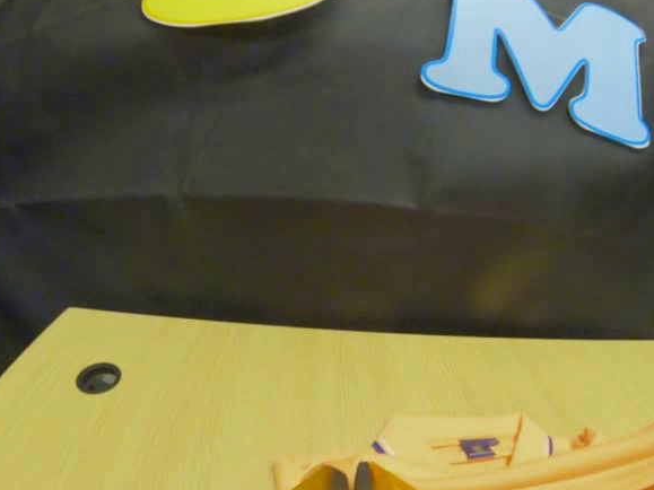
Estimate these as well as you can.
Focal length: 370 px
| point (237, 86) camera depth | 40.6 cm |
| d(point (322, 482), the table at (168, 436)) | 25.0 cm |
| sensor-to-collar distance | 27.7 cm |
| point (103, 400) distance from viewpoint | 30.7 cm |
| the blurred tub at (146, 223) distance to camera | not in the image |
